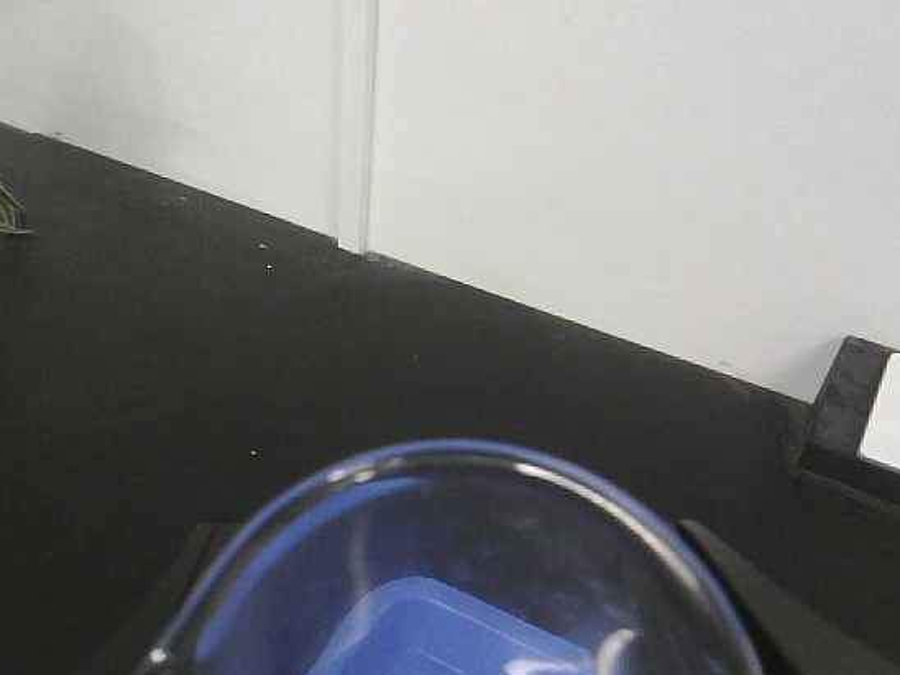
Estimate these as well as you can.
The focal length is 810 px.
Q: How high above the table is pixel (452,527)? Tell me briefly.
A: Its height is 296 mm.
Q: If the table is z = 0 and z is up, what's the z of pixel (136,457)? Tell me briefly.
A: Its height is 0 mm.
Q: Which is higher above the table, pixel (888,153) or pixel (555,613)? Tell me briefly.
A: Pixel (555,613) is higher.
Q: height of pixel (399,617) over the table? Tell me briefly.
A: Its height is 283 mm.
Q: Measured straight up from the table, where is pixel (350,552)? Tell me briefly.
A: It's 294 mm up.
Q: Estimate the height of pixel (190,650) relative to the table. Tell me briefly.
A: Its height is 295 mm.
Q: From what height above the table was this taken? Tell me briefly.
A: It's 375 mm up.
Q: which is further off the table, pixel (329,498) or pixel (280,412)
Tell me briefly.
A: Pixel (329,498) is higher.
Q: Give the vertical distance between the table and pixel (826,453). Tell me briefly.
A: Its height is 17 mm.
